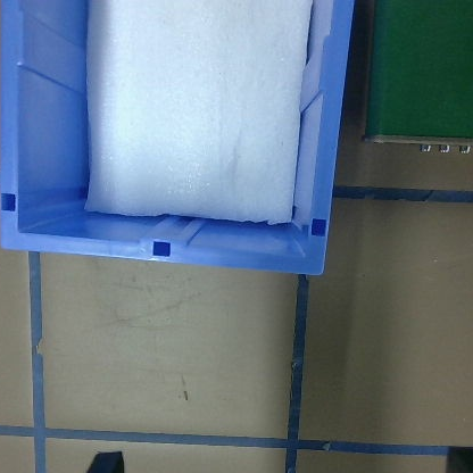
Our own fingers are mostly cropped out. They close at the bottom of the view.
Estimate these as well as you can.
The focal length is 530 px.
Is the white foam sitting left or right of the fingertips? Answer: Left.
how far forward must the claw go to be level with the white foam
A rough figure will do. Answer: Approximately 26 cm.
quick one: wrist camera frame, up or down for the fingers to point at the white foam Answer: Up.
